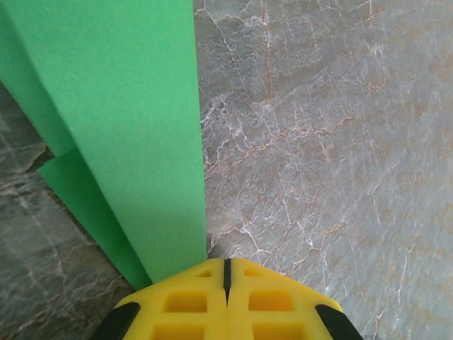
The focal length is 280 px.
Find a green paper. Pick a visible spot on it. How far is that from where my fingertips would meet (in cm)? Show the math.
Where the fingertips would meet: pixel (226, 273), depth ≈ 9.4 cm
Green paper: pixel (66, 173), depth ≈ 6.4 cm
Forward = object depth - fingertip depth = 6.4 - 9.4 = -3.0 cm
Right of the fingertips ≈ -3.8 cm
Down from the fingertips ≈ -3.4 cm
Straight-line distance = √(forward² + right² + down²) = √((-3.0)² + (-3.8)² + (-3.4)²) = 5.9 cm
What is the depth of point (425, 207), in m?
0.282
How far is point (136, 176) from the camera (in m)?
0.072
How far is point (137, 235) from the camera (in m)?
0.074
